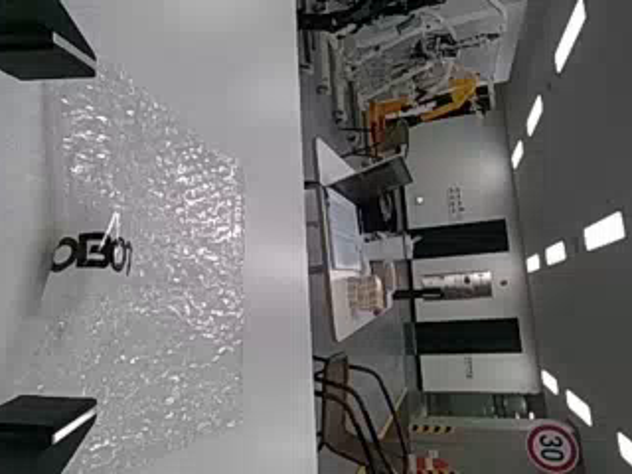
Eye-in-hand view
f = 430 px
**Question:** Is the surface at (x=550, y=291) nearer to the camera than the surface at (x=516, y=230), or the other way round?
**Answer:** the surface at (x=550, y=291)

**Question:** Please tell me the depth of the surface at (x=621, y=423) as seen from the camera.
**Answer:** 4.85 m

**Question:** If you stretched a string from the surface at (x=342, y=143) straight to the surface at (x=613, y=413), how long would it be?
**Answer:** 4.43 m

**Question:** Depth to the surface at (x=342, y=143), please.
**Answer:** 4.76 m

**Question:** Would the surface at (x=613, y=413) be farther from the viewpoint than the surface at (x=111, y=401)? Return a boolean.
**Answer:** true

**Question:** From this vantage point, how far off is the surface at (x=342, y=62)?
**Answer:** 4.65 m

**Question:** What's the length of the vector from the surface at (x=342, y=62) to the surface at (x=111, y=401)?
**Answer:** 4.85 m

